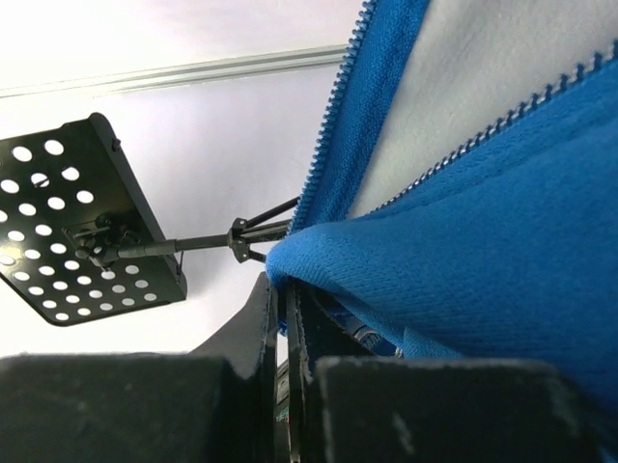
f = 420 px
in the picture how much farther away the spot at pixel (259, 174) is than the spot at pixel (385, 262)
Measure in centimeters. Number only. 76
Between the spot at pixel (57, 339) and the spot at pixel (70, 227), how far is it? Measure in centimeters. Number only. 33
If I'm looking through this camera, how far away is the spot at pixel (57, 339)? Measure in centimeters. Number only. 81
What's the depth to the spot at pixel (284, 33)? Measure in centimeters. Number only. 82
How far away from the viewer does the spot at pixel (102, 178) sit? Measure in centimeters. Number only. 58
